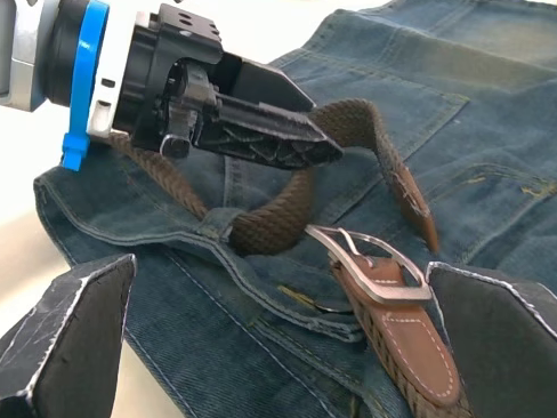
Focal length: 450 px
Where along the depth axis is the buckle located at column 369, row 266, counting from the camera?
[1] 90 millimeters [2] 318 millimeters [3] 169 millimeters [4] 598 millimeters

[3]

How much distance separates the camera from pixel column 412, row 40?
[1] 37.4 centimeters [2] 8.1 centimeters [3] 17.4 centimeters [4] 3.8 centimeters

[1]

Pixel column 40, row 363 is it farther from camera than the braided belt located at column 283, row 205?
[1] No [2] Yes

[1]

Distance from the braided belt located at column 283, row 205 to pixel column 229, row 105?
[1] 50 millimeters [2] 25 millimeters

[1]

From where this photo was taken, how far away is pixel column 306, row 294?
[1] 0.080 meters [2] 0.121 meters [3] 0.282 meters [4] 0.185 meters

[4]

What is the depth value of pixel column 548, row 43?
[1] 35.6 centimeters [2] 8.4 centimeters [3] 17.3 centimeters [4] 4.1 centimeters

[1]

